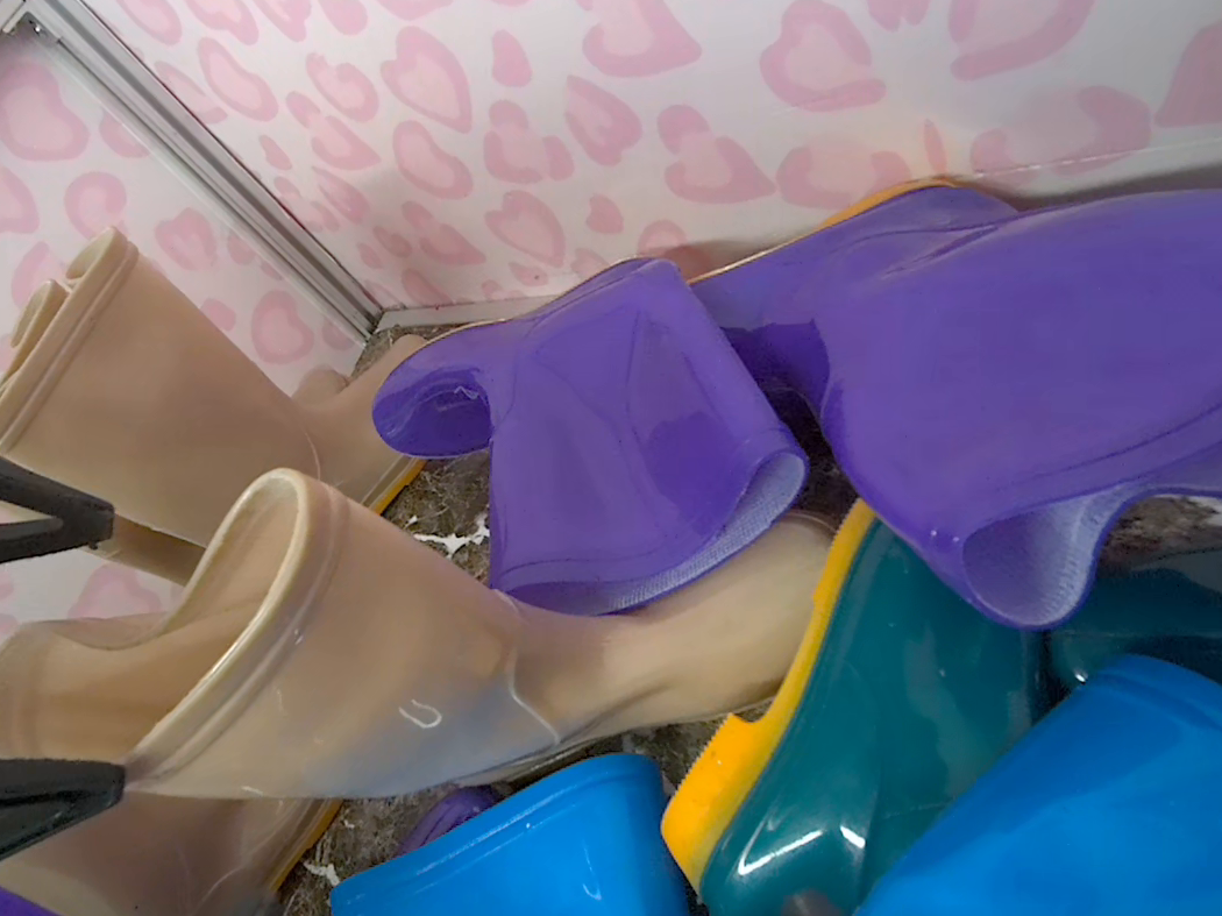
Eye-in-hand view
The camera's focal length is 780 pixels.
### In the camera view, does sliding the beige boot at 129,405 toward the purple rain boot at 649,463 mean moving it right or left?
a. right
b. left
a.

### If a crop box centered on the purple rain boot at 649,463 were slid until it was centered on the beige boot at 129,405, would it slide left or right?
a. right
b. left
b.

